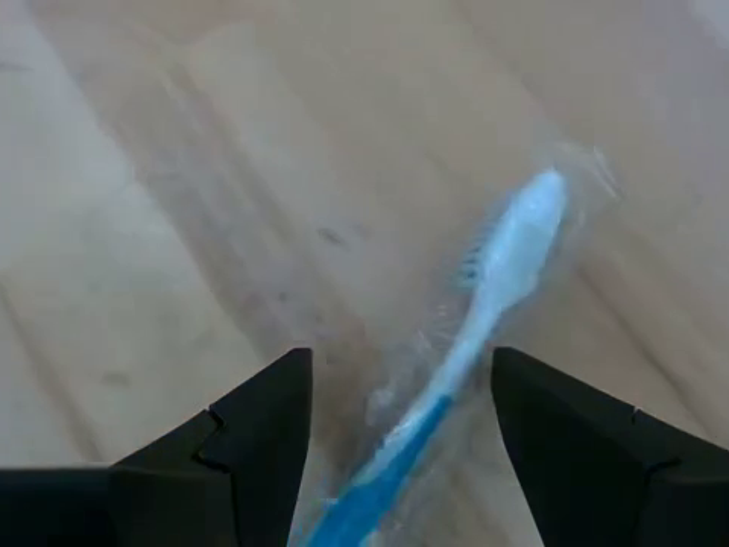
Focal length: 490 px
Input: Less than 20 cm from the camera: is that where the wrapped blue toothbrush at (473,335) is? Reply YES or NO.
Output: YES
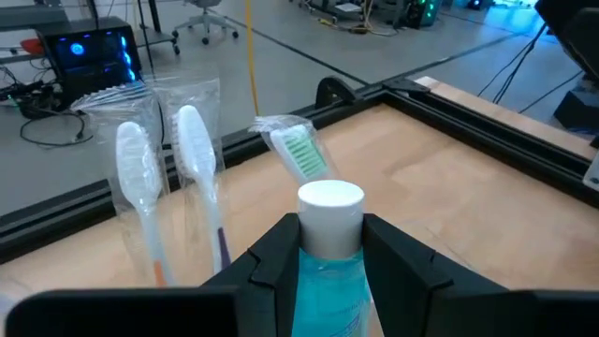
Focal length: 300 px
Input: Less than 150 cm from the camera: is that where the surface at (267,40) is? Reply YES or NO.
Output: NO
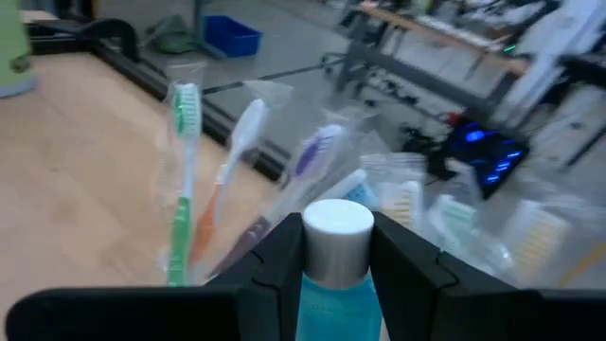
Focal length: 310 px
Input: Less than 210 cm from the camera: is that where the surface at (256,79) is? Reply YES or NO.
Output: NO
